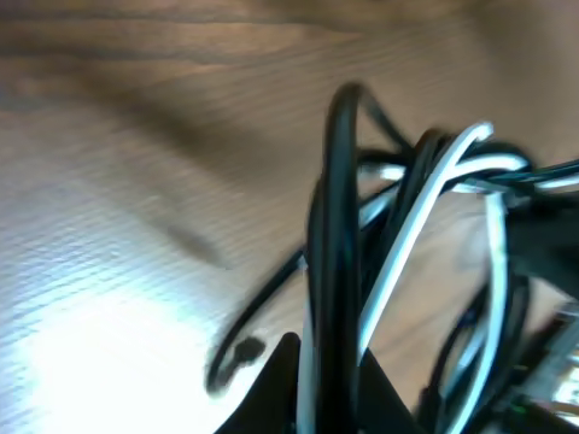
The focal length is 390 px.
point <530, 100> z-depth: 371 millimetres
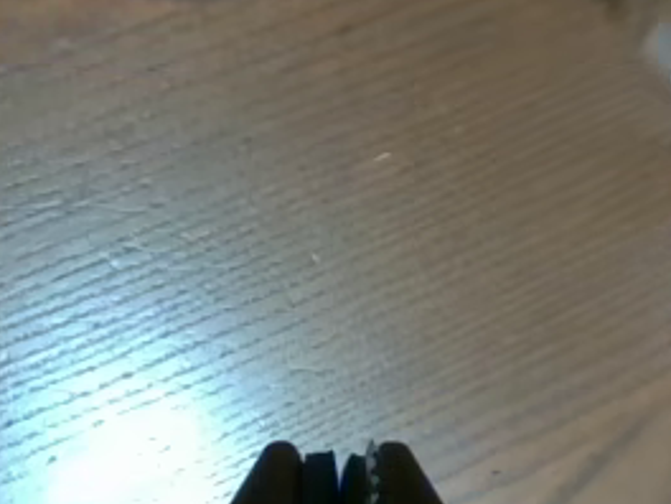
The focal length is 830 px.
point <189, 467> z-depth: 226 millimetres
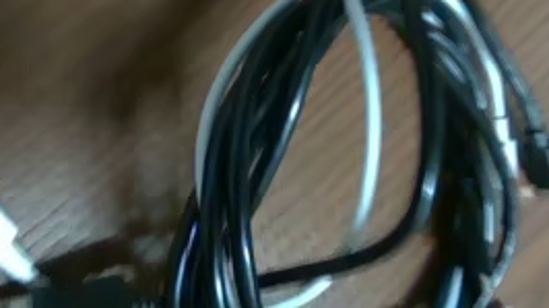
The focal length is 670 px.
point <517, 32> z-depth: 223 millimetres
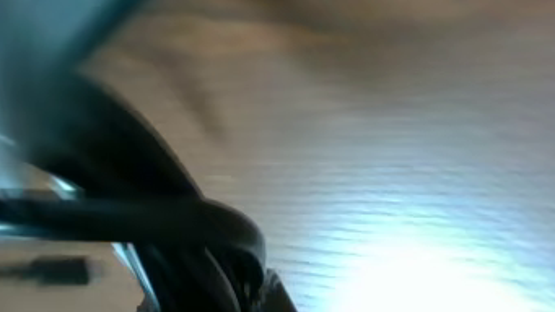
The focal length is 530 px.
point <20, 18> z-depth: 256 millimetres
